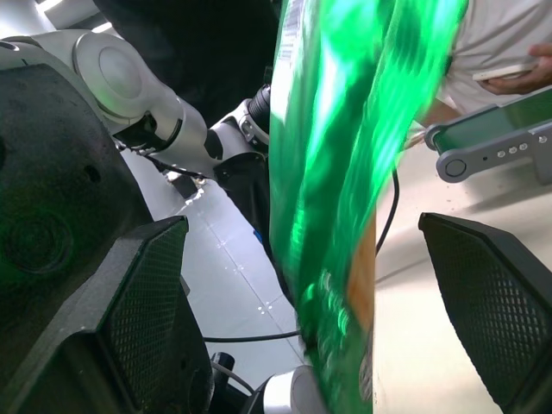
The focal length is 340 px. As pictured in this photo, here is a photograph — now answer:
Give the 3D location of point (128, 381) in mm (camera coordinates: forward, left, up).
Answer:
(63, 27, -33)

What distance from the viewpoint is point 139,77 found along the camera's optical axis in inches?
11.00

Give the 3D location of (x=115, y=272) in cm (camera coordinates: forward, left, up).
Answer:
(6.8, 3.2, -1.3)

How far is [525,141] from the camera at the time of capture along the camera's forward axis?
363 mm

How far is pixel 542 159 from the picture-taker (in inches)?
14.46

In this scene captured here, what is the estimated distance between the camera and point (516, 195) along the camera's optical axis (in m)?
0.38

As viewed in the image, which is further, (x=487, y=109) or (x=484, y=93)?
(x=484, y=93)

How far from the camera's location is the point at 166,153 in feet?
1.12

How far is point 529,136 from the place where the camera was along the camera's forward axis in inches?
14.20

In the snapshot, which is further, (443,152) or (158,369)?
(443,152)

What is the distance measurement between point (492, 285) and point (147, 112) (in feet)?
0.95

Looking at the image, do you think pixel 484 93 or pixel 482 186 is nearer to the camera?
pixel 482 186

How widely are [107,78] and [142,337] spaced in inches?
9.56

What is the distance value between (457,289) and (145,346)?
0.07 metres

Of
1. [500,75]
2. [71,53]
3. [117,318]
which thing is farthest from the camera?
[500,75]

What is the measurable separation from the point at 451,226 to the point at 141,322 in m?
0.08

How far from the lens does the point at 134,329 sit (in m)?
0.07

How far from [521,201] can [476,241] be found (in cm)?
37.3

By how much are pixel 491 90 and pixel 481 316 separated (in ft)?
3.18

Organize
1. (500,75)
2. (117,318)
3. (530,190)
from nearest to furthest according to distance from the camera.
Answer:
(117,318)
(530,190)
(500,75)

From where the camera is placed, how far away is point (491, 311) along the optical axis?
0.234ft

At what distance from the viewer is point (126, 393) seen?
0.206ft

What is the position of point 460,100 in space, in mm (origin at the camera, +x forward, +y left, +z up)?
(901, -505, 283)
